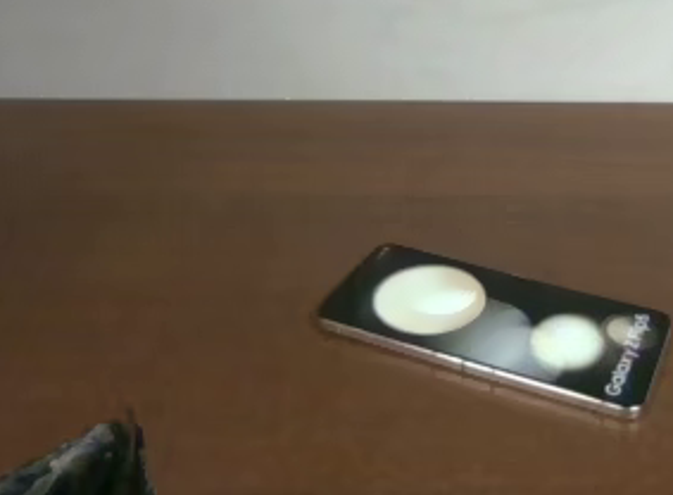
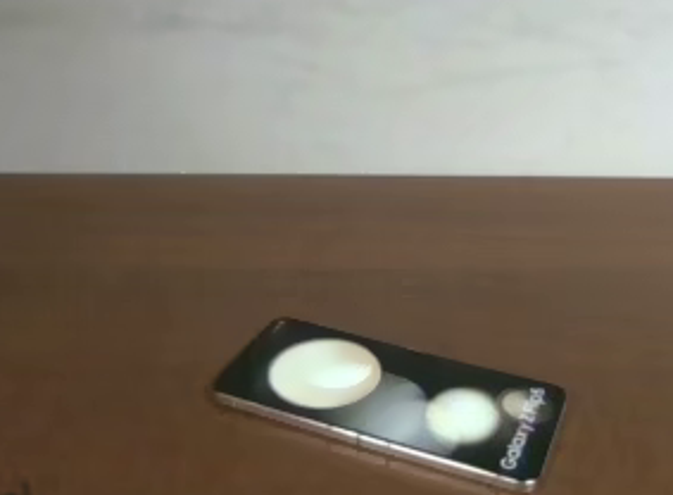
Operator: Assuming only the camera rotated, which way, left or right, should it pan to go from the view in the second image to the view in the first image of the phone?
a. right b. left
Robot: b
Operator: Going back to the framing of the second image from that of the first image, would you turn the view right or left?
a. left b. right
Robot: b
